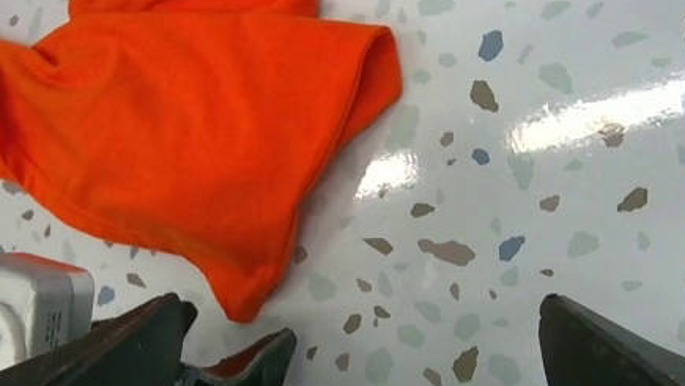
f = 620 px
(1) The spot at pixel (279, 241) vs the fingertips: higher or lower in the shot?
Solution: Higher.
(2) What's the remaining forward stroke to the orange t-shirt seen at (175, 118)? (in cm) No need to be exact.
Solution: Approximately 19 cm.
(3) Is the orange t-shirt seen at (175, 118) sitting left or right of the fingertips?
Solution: Left.
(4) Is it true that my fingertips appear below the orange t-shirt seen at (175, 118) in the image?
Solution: Yes.
